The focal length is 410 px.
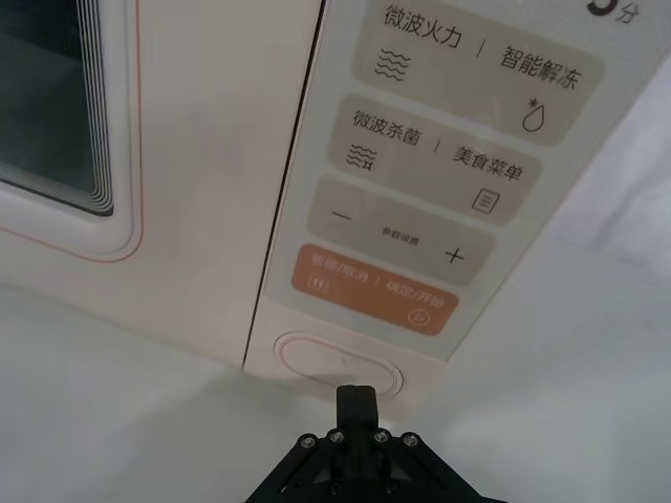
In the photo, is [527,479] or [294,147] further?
[527,479]

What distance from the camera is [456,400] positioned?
0.234 meters

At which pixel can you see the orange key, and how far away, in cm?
(366,292), 15.0 cm

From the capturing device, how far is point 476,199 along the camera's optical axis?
0.397 feet

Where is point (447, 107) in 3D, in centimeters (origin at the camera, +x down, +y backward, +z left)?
(-3.9, -10.8, -3.0)

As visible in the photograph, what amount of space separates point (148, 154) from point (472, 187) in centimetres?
10.5

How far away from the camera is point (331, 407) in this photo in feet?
0.685

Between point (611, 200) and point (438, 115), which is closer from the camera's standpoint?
point (438, 115)

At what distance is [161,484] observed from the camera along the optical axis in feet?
0.534

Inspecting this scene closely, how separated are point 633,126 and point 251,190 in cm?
45.5

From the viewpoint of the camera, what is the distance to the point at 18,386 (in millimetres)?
175

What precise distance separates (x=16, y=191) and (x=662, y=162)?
1.807 feet

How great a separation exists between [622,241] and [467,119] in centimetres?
49.0

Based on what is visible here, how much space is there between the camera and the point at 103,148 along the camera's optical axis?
14.3 cm

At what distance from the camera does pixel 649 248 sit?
0.484 m

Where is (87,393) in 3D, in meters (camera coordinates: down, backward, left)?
(0.062, -0.181, 0.109)

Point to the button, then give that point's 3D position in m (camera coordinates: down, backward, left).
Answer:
(338, 362), at (0.046, -0.176, -0.001)

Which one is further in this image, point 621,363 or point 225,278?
point 621,363

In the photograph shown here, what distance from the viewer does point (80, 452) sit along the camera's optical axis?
16.3cm
